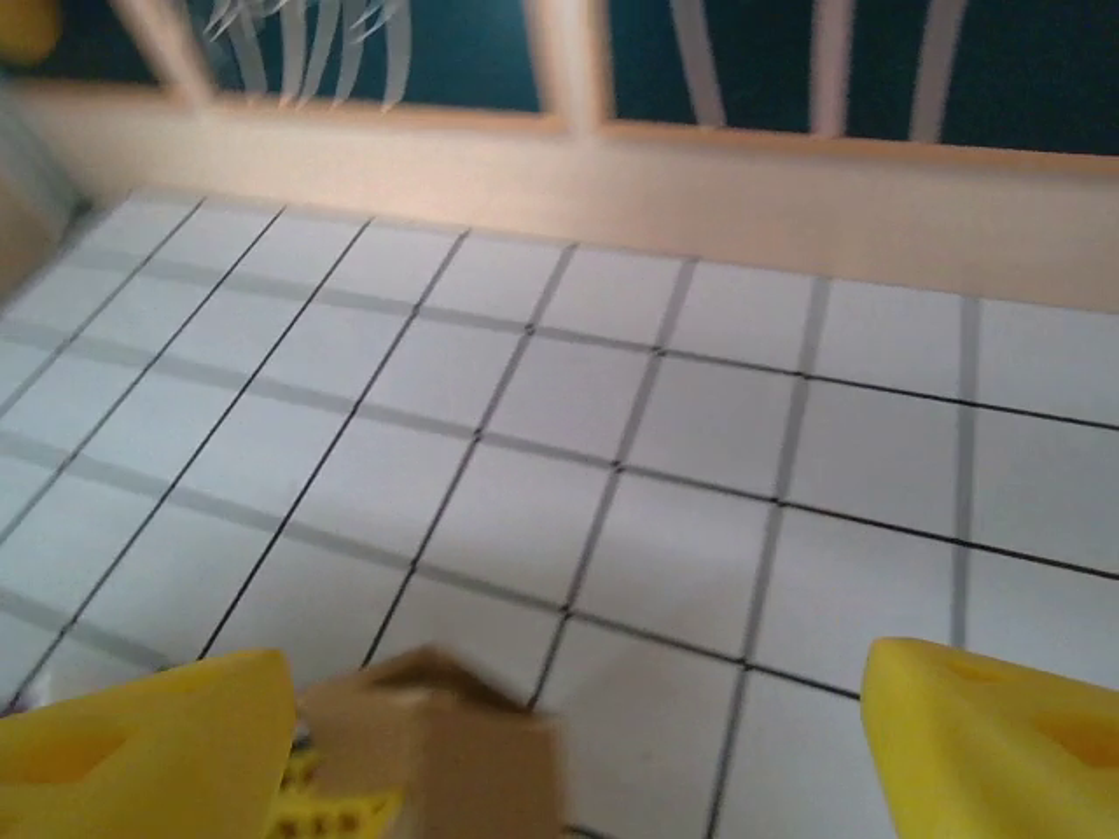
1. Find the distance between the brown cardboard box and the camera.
0.192m.
